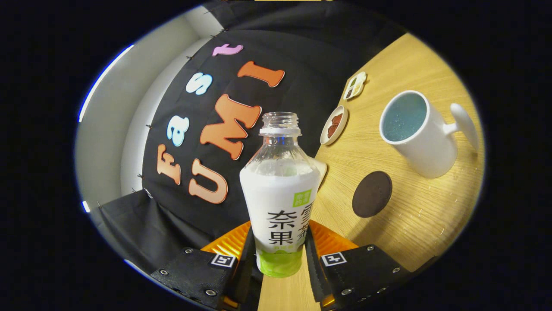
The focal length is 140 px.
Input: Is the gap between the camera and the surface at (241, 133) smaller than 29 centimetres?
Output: no
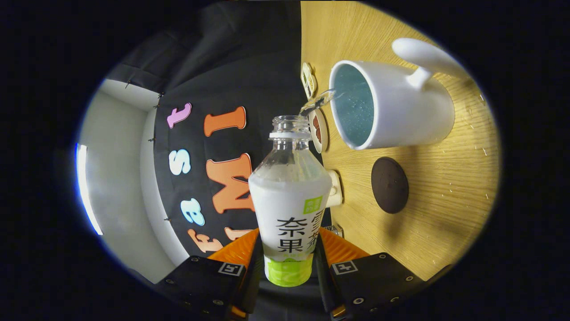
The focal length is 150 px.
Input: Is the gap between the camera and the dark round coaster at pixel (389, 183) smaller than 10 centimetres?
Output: no
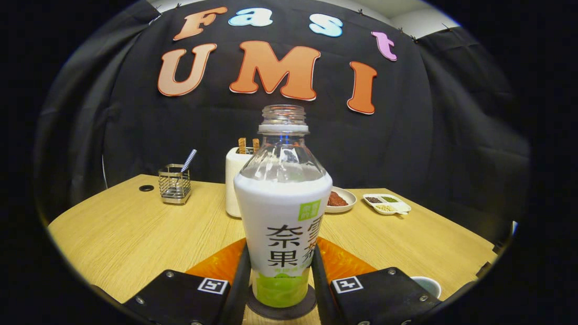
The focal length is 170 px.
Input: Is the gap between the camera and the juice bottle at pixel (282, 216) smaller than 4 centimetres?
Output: no
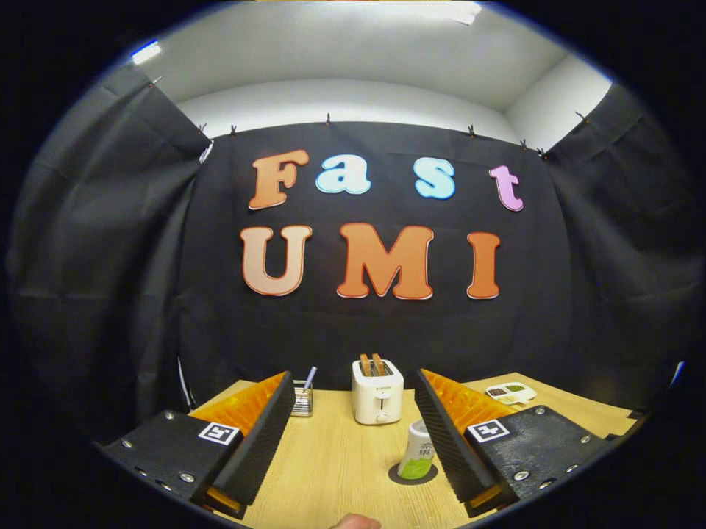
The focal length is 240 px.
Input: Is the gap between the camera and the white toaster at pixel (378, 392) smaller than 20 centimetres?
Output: no
